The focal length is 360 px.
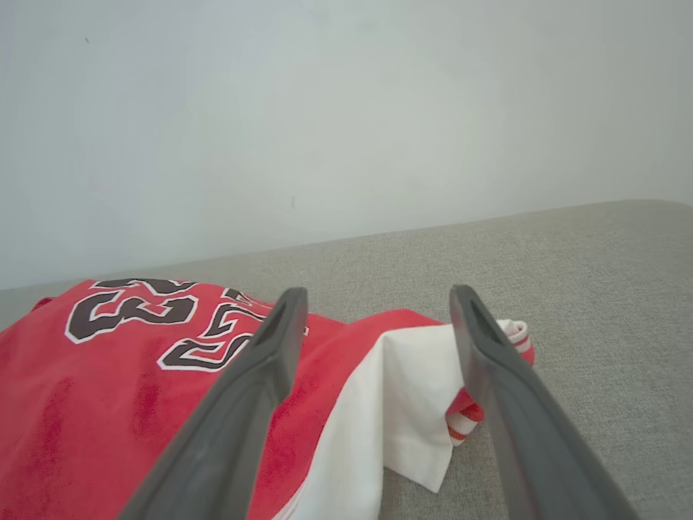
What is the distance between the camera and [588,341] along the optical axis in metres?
0.20

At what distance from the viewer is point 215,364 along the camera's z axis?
7.63 inches

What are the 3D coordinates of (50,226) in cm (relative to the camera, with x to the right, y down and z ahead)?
(-45.6, -5.0, 60.3)

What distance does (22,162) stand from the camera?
554mm

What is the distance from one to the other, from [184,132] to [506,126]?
41.9 centimetres

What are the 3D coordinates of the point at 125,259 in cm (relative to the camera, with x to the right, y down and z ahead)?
(-35.2, 0.0, 61.6)

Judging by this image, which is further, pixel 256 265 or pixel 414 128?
pixel 414 128

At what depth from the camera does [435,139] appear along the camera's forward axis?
0.47 metres

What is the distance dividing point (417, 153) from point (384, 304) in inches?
11.19

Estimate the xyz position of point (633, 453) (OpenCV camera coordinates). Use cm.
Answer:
(13.0, 8.8, 13.9)

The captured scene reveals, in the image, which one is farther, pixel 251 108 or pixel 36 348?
pixel 251 108

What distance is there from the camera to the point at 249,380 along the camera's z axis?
7.7 cm

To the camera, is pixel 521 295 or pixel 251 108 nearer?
pixel 521 295

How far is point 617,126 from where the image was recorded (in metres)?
0.43

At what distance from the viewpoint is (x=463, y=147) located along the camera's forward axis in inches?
18.47

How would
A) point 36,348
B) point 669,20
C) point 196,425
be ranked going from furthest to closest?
point 669,20 > point 36,348 > point 196,425

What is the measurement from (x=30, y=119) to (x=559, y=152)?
706 millimetres

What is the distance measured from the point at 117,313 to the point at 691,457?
1.052 feet

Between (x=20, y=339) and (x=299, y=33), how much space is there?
1.304 ft

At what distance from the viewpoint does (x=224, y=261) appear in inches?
16.47

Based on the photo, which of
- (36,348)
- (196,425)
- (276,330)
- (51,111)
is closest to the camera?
(196,425)

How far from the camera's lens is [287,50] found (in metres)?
0.45

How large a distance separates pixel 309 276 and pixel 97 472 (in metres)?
0.20
